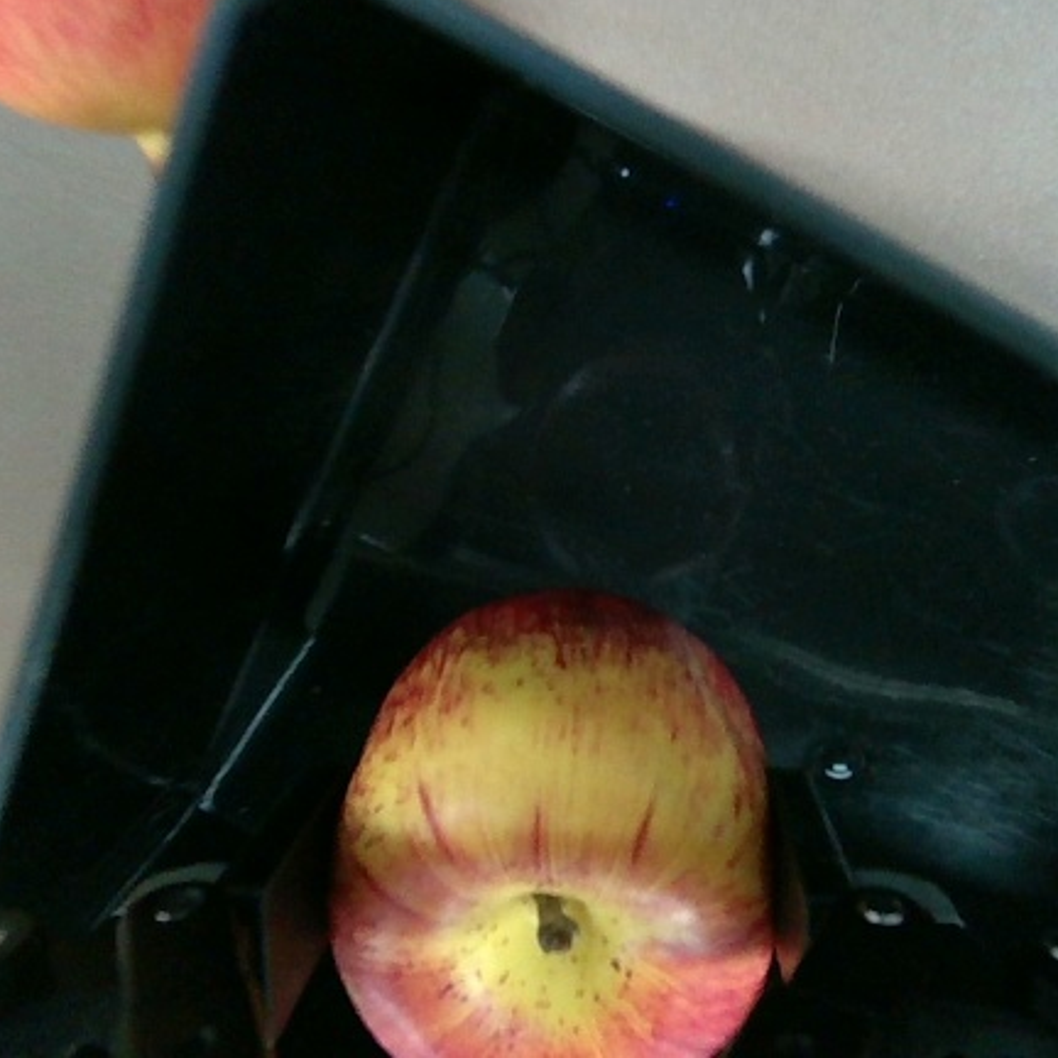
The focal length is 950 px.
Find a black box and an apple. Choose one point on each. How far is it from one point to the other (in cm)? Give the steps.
Black box: pixel (926, 544), depth: about 22.3 cm
Apple: pixel (552, 802), depth: about 13.2 cm
Gap in the image plane: about 8.7 cm
Depth gap = 22.3 - 13.2 = 9.1 cm
Distance = sqrt(gap in the image plane^2 + depth gap^2) = sqrt(8.7^2 + 9.1^2) = 12.6 cm
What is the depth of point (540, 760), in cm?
13.4
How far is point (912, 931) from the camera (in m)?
0.108
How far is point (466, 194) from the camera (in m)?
0.204
